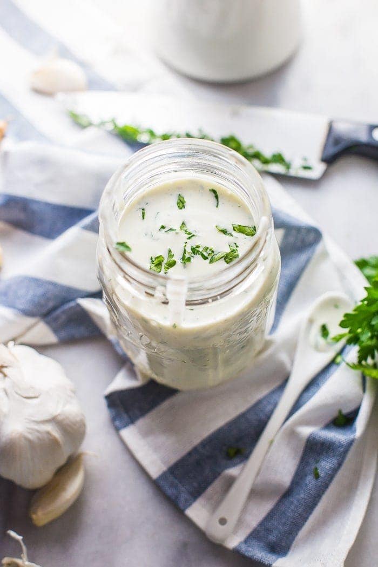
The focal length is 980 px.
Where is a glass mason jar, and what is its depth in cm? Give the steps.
Pixel: (199, 302)
Opposite edges: (179, 140), (197, 386)
Size in pixels = sqrt((197 - 179)**2 + (386 - 140)**2) = 247 px
True size ~ 10.4 cm
Depth = focal length * true size / size in pixels = 980 * 10.4 / 247 = 41.3 cm
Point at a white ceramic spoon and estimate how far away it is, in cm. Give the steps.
Pixel: (295, 385)
Opposite edges: (214, 540), (341, 294)
Size in pixels = sqrt((341 - 214)**2 + (540 - 294)**2) = 277 px
True size ~ 13.3 cm
Depth = focal length * true size / size in pixels = 980 * 13.3 / 277 = 47.1 cm
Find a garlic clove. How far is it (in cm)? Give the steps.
Pixel: (58, 492)
Opposite edges: (33, 523), (82, 453)
Size in pixels = sqrt((82 - 33)**2 + (523 - 453)**2) = 85 px
True size ~ 3.9 cm
Depth = focal length * true size / size in pixels = 980 * 3.9 / 85 = 45.0 cm
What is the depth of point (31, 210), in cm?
51.3
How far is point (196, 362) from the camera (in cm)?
43.3
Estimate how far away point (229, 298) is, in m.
0.40
